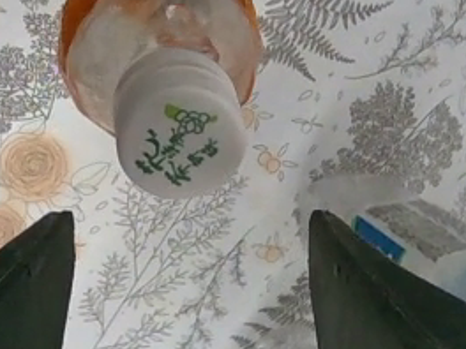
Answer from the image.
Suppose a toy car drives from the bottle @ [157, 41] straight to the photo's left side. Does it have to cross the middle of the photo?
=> no
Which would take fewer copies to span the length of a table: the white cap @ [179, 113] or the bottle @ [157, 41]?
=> the bottle
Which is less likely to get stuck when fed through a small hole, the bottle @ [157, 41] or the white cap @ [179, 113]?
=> the white cap
